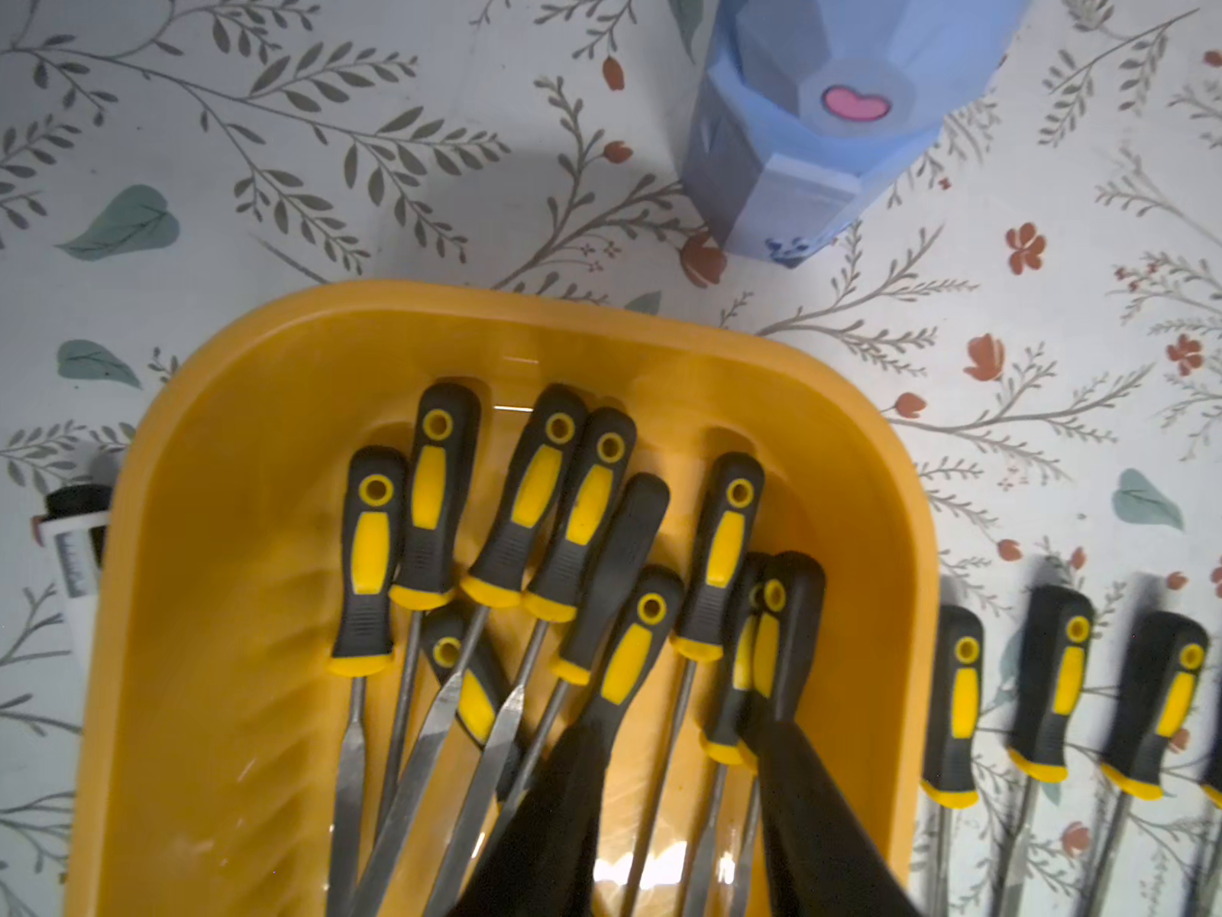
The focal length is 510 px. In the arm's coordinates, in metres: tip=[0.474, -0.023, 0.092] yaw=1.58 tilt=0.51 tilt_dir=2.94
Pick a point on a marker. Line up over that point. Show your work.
Marker: at (81, 548)
Going straight down, the gripper lands at: (650, 643)
Offset right in the picture ≈ -0.156 m
Offset up in the picture ≈ 0.030 m
Picture right, in the arm's axes = (cos(yaw), sin(yaw)) = (cos(1.58), sin(1.58)) = (-0.009, 1.000)
Picture up, in the arm's axes = (-sin(yaw), cos(yaw)) = (-1.000, -0.009)
Move = offset right × picture right + offset up × picture up = -0.156 × (-0.009, 1.000) + 0.030 × (-1.000, -0.009) = (-0.029, -0.156) m
Target = tip + move = (0.474, -0.023) + (-0.029, -0.156) = (0.445, -0.179) m
Distance to move = √((-0.029)² + (-0.156)²) = 0.159 m
Already lined up (within 0.02 m)? 0.159 ≥ 0.02, so no
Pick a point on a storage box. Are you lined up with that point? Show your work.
Storage box: at (204, 491)
Going straight down, the gripper lands at: (650, 643)
Offset right in the picture ≈ -0.097 m
Offset up in the picture ≈ 0.046 m
Picture right, in the arm's axes = (cos(yaw), sin(yaw)) = (cos(1.58), sin(1.58)) = (-0.009, 1.000)
Picture up, in the arm's axes = (-sin(yaw), cos(yaw)) = (-1.000, -0.009)
Move = offset right × picture right + offset up × picture up = -0.097 × (-0.009, 1.000) + 0.046 × (-1.000, -0.009) = (-0.045, -0.097) m
Target = tip + move = (0.474, -0.023) + (-0.045, -0.097) = (0.429, -0.120) m
Distance to move = √((-0.045)² + (-0.097)²) = 0.107 m
Lined up (within 0.02 m)? 0.107 ≥ 0.02, so no
